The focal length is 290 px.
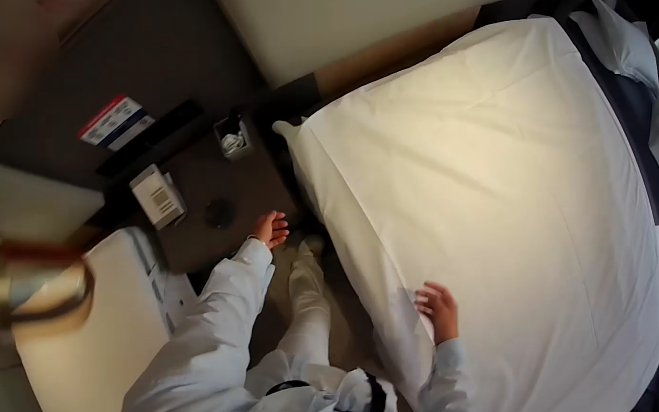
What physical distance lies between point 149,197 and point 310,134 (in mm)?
572

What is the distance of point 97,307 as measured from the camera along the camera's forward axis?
681mm

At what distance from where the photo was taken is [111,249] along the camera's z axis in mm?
752

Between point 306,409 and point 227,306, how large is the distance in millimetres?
217

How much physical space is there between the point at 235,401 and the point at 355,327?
42.32 inches

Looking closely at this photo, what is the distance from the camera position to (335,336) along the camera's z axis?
131.9cm

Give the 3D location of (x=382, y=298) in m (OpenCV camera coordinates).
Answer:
(0.145, 0.243, 0.748)

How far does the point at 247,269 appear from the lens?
1.626 feet

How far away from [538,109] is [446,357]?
807mm

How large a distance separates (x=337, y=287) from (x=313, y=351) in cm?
69.4

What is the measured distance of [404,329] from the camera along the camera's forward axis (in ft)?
2.401

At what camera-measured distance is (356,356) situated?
3.914 feet

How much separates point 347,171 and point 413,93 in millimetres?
315

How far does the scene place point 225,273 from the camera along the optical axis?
18.03 inches

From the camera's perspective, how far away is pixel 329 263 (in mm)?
1350

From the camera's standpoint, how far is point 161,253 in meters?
0.939

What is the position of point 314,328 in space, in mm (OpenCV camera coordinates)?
(-33, 333, 751)

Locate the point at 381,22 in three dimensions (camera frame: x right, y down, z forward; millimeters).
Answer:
(171, -528, 725)
